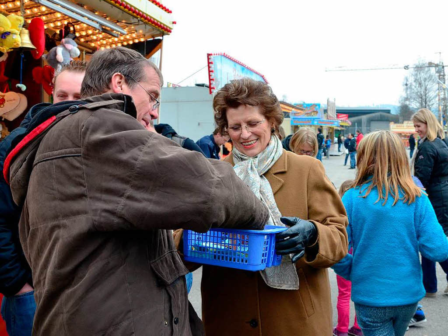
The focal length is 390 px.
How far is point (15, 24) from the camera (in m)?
4.80
